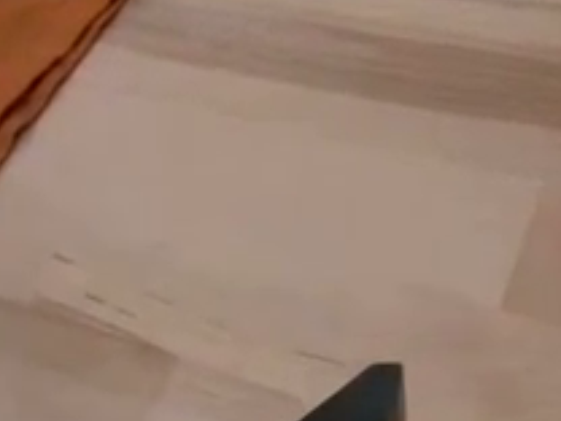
Input: please estimate depth for pixel (211, 138)
Output: 35.4 centimeters
Input: What depth would a depth sensor at the camera report for pixel (152, 128)?
Output: 36.9 centimeters
Input: Along the viewing direction, how far away is pixel (284, 195)?
Output: 32.7 centimeters
Input: How far from the camera would you say pixel (527, 171) is?
Output: 28.8 centimeters
